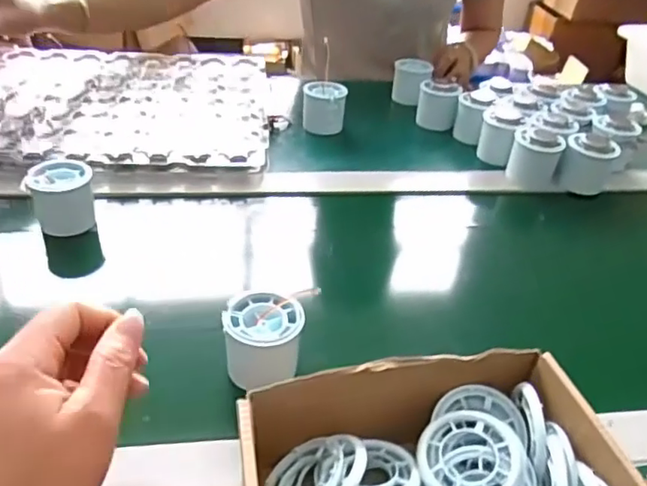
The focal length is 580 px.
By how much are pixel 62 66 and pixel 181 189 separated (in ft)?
0.940

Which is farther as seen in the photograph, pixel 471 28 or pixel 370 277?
pixel 370 277

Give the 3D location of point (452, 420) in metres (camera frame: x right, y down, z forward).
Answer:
(0.078, 0.107, 0.350)

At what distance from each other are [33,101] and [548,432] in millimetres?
651

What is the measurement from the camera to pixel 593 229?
0.949m

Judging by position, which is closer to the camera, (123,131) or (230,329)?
(230,329)

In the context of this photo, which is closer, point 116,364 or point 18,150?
point 116,364

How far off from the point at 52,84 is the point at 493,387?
644mm

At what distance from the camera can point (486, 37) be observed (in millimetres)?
1028

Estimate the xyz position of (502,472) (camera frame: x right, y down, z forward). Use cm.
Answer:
(10.0, 12.8, 32.6)

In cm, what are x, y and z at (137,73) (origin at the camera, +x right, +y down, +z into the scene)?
(-25.0, -22.8, 77.7)

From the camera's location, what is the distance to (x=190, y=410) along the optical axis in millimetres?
407

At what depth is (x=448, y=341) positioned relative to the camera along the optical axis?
112.5 cm

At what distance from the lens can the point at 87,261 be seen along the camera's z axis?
1.876 feet

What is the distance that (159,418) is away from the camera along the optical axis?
396 mm

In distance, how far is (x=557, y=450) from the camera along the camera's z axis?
32.4cm

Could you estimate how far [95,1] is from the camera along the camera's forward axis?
0.740 meters

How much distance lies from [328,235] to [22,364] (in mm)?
909

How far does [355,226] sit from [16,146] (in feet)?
2.133

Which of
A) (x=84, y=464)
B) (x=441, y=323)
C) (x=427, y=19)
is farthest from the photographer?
(x=441, y=323)

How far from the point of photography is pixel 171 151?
0.623 metres

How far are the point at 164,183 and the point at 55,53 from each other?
1.081 feet

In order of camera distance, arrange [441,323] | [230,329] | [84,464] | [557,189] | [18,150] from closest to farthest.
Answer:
[84,464] → [230,329] → [18,150] → [557,189] → [441,323]
